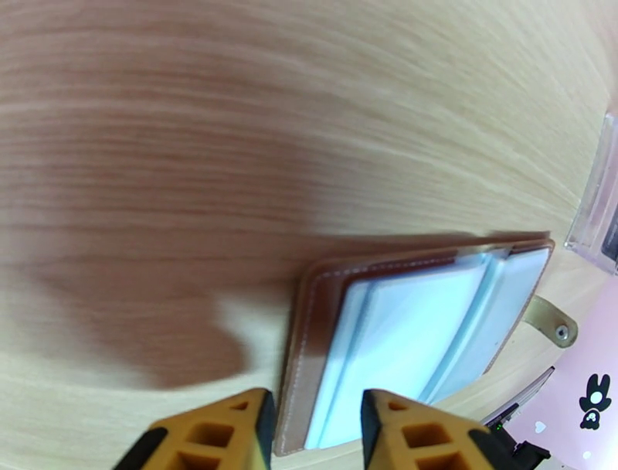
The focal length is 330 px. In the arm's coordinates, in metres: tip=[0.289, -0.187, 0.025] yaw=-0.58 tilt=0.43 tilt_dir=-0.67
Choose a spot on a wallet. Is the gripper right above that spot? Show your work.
Wallet: at (412, 324)
Spot straight below the gripper: (304, 375)
Gap right in the image ≈ 0.040 m
Gap up in the image ≈ 0.008 m
Image right, in the arm's axes = (cos(yaw), sin(yaw)) = (cos(-0.58), sin(-0.58)) = (0.836, -0.548)
Image up, in the arm's axes = (-sin(yaw), cos(yaw)) = (0.548, 0.836)
Move = gap right · image right + gap up · image up = 0.040 · (0.836, -0.548) + 0.008 · (0.548, 0.836) = (0.038, -0.015) m
Target = tip + move = (0.289, -0.187) + (0.038, -0.015) = (0.327, -0.202) m
Length of the move = √(0.038² + (-0.015)²) = 0.041 m
Lined up (within 0.02 m)? 0.041 ≥ 0.02, so no
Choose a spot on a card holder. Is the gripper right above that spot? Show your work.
Card holder: at (327, 281)
Spot straight below the gripper: (304, 375)
Gap right in the image ≈ 0.007 m
Gap up in the image ≈ 0.035 m
Image right, in the arm's axes = (cos(yaw), sin(yaw)) = (cos(-0.58), sin(-0.58)) = (0.836, -0.548)
Image up, in the arm's axes = (-sin(yaw), cos(yaw)) = (0.548, 0.836)
Move = gap right · image right + gap up · image up = 0.007 · (0.836, -0.548) + 0.035 · (0.548, 0.836) = (0.025, 0.025) m
Target = tip + move = (0.289, -0.187) + (0.025, 0.025) = (0.314, -0.162) m
Length of the move = √(0.025² + 0.025²) = 0.035 m
Lined up (within 0.02 m)? 0.035 ≥ 0.02, so no
